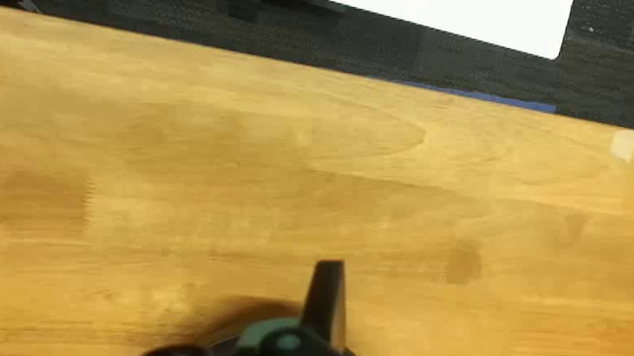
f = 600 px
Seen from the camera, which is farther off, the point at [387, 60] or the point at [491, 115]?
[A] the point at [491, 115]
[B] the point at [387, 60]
B
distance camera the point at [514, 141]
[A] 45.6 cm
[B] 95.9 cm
A
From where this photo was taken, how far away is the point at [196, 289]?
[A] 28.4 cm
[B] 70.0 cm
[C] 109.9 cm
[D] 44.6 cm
D
